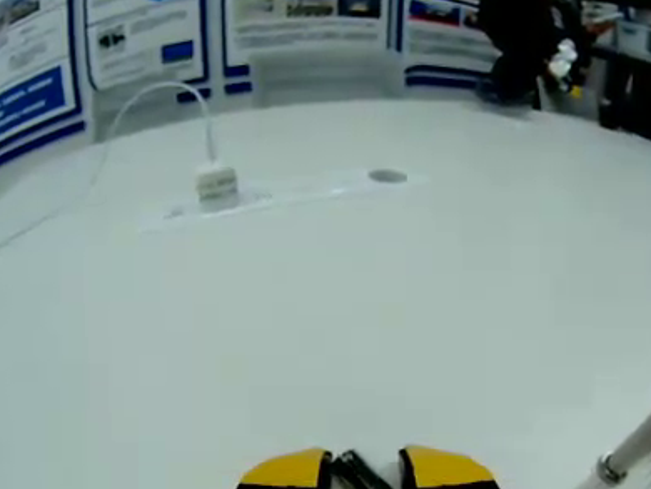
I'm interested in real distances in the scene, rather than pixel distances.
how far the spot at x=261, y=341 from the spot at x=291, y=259 74 millimeters
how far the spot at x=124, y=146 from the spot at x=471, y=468 767 millimeters
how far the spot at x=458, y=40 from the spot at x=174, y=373 2484 millimeters
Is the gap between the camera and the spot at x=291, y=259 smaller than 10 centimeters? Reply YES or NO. NO
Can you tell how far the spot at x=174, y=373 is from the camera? The depth is 154 millimeters.
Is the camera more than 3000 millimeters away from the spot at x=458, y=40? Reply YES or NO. NO
